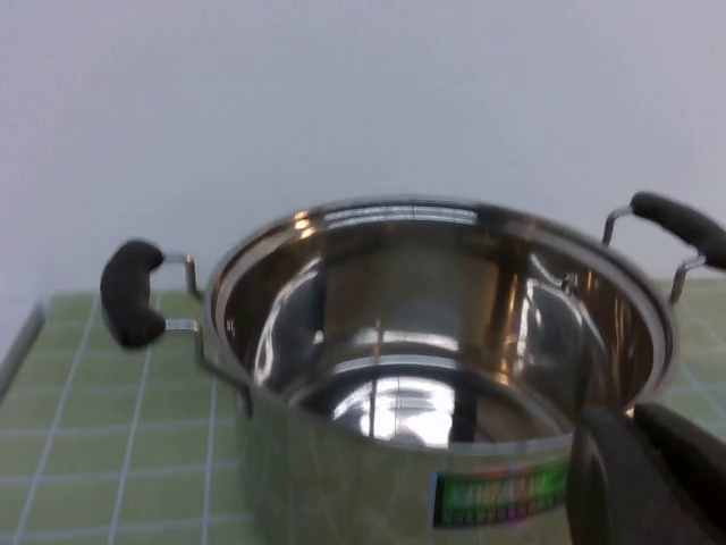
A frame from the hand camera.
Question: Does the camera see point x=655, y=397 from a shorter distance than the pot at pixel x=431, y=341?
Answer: yep

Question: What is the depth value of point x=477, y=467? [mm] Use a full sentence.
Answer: Point x=477, y=467 lies at roughly 260mm from the camera.

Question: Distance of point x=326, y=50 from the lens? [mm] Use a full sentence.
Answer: From where the picture was taken, point x=326, y=50 is about 518mm away.

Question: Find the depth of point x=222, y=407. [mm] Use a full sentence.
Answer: Point x=222, y=407 has a depth from the camera of 453mm.

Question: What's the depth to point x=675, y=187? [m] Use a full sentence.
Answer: The depth of point x=675, y=187 is 0.581m.

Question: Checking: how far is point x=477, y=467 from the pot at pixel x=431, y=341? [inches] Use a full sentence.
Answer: Measured point to point, point x=477, y=467 and the pot at pixel x=431, y=341 are 9.0in apart.

